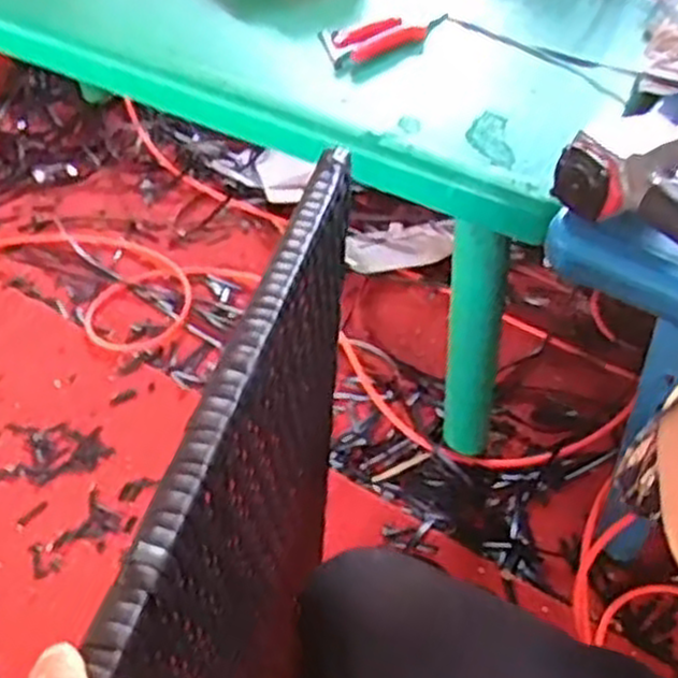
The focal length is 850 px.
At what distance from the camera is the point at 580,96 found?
86.4cm

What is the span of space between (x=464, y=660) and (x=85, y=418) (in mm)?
853

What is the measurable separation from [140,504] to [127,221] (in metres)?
0.646

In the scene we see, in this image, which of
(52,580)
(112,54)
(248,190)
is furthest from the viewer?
(248,190)

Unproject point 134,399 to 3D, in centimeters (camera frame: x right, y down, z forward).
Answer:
(-29.2, 8.9, 125.2)

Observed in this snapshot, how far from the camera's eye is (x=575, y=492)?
1.089m

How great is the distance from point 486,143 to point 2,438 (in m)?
0.801

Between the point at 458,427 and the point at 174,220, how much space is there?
70.8 cm

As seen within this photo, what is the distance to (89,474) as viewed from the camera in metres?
1.161

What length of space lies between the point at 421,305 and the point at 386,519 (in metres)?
0.422

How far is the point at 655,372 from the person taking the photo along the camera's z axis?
2.547 feet

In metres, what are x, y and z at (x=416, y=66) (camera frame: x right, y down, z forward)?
(0.081, -0.279, 0.895)

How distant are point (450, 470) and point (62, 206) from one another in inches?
36.12

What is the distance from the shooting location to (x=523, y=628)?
1.725ft

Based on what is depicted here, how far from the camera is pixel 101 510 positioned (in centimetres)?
112.2

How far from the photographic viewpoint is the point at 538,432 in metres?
1.166

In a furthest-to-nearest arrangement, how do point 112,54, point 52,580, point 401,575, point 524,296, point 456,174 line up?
point 524,296 > point 52,580 > point 112,54 > point 456,174 > point 401,575

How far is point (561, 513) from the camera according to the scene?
3.513ft

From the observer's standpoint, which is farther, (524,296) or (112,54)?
(524,296)

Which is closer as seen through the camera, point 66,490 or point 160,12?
point 160,12

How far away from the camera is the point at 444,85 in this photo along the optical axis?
2.862 ft

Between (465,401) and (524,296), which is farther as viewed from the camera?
(524,296)

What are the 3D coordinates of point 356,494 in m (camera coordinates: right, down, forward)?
(0.023, 0.203, 1.092)
